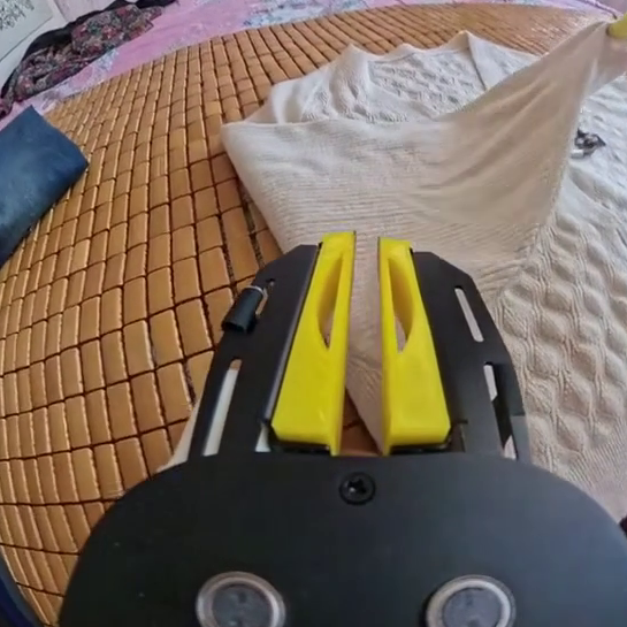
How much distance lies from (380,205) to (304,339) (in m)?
0.230

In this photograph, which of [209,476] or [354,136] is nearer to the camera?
[209,476]

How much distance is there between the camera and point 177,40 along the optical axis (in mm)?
591

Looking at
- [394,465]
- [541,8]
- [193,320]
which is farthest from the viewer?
[541,8]

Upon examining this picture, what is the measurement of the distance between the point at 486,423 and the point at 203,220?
0.318m

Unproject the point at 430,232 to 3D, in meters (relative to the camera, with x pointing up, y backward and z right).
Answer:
(0.069, -0.266, 0.103)

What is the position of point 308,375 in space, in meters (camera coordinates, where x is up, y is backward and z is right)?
(-0.015, -0.078, -0.001)

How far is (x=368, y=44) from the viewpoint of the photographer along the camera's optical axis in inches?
17.86

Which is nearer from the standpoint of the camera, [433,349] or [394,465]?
[394,465]

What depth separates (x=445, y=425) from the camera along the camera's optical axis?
0.066 metres

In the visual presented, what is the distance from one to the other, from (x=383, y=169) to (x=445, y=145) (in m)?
0.078

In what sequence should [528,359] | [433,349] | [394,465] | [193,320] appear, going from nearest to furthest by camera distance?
[394,465] → [433,349] → [528,359] → [193,320]

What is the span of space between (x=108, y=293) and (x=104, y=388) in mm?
93

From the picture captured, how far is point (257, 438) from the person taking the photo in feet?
0.224

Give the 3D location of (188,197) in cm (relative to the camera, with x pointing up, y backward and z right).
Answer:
(12.2, -33.5, -14.3)

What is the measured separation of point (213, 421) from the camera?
72mm

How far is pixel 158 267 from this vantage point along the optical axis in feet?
0.983

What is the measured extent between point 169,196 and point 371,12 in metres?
0.676

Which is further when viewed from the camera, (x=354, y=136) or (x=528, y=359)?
(x=354, y=136)

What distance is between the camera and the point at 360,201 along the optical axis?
0.924ft

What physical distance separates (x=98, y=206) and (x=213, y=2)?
965mm

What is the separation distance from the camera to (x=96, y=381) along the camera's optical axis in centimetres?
26.5

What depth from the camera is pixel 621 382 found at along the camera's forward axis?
0.184m
